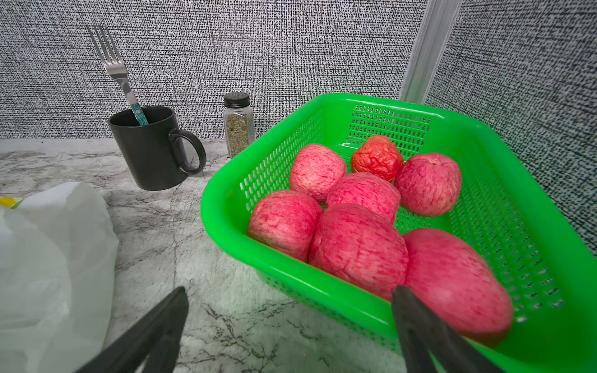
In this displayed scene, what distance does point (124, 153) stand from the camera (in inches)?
11.43

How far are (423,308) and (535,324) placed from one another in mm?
130

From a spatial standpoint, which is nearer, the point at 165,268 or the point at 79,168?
the point at 165,268

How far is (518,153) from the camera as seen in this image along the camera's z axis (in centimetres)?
27.9

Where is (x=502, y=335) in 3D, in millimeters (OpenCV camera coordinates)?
(128, 87, 126)

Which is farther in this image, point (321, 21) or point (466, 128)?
point (321, 21)

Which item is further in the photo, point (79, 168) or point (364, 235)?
point (79, 168)

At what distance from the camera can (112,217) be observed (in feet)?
0.930

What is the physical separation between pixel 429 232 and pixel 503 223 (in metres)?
0.092

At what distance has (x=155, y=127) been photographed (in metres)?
0.280

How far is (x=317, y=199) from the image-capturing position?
10.04 inches

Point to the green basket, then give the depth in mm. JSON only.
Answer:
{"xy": [220, 209], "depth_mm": 159}

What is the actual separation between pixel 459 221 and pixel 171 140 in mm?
394

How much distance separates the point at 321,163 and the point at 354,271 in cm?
14.0

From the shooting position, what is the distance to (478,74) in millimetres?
334

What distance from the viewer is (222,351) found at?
0.169 m

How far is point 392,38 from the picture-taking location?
0.404 metres

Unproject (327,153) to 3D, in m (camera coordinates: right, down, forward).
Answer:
(0.047, -0.033, 0.263)
